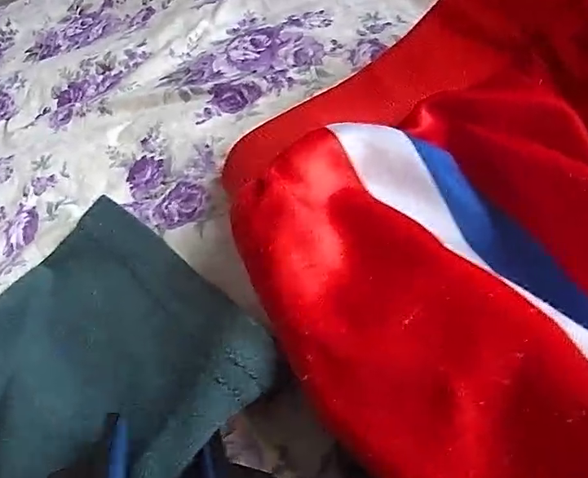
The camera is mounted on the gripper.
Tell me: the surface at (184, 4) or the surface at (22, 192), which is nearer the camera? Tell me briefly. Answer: The surface at (22, 192), it seems.
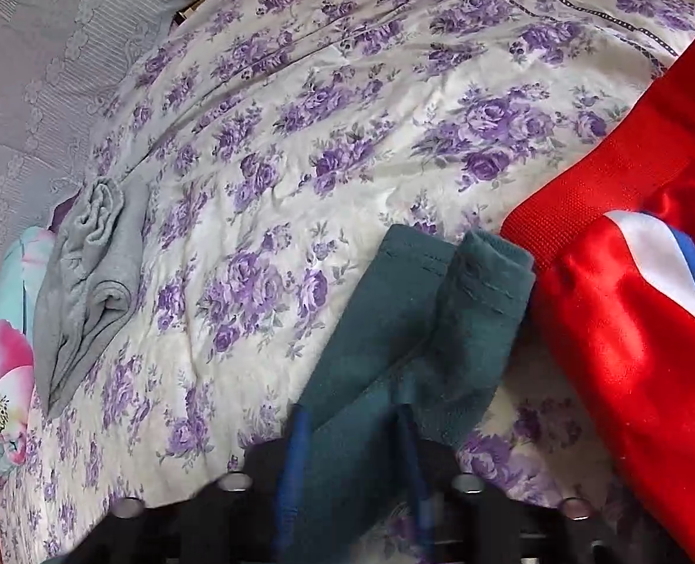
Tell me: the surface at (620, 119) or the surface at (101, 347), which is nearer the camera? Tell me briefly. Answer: The surface at (620, 119), it seems.
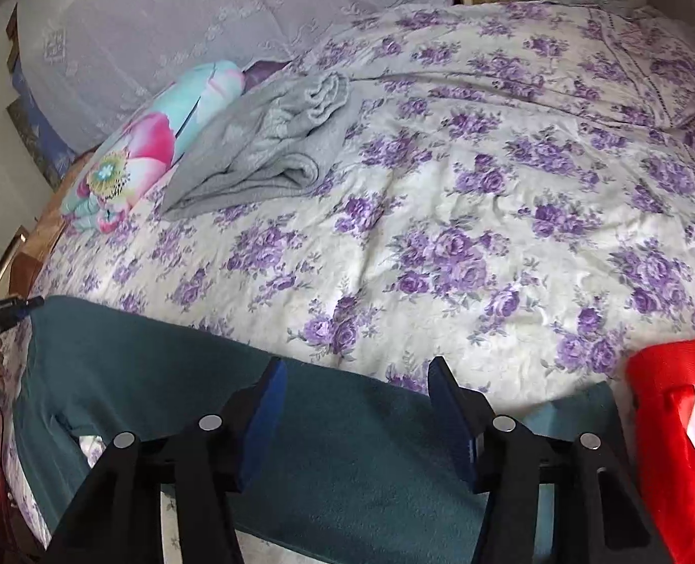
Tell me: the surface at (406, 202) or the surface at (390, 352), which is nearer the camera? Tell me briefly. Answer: The surface at (390, 352), it seems.
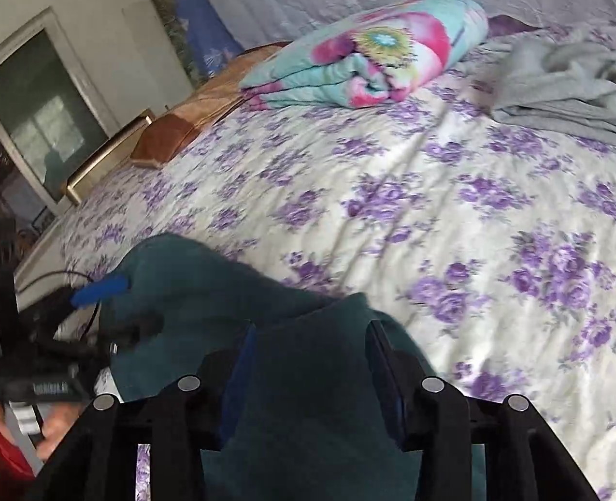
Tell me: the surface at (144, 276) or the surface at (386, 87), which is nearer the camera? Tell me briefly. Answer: The surface at (144, 276), it seems.
